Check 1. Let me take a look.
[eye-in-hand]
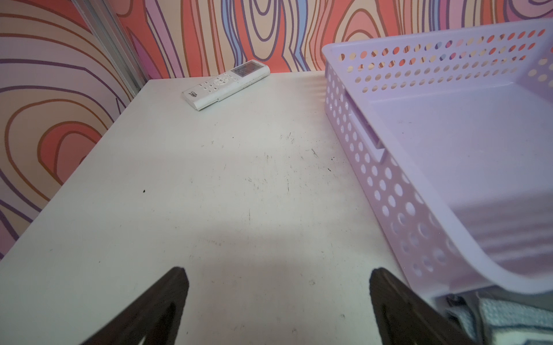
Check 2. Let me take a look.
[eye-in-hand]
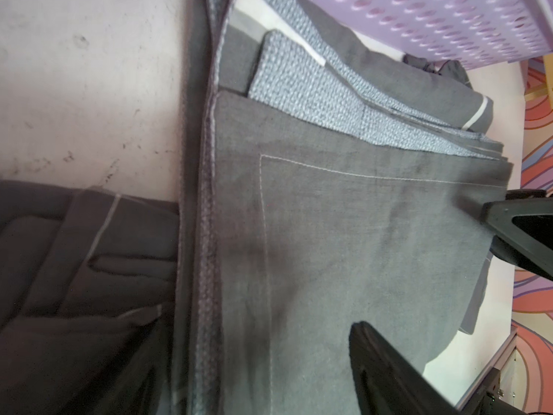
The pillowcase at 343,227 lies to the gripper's right.
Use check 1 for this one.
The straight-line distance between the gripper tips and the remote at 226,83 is 317 mm.
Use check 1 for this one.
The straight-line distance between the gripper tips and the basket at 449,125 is 301 mm.
